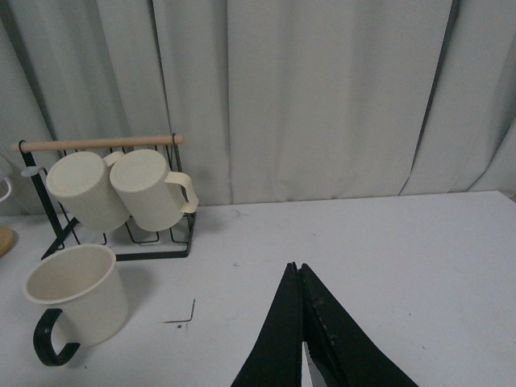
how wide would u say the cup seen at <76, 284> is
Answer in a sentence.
To fit around the cup seen at <76, 284>, the fingers should spread 8.3 cm.

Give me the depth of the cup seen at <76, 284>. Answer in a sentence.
The depth of the cup seen at <76, 284> is 40.3 cm.

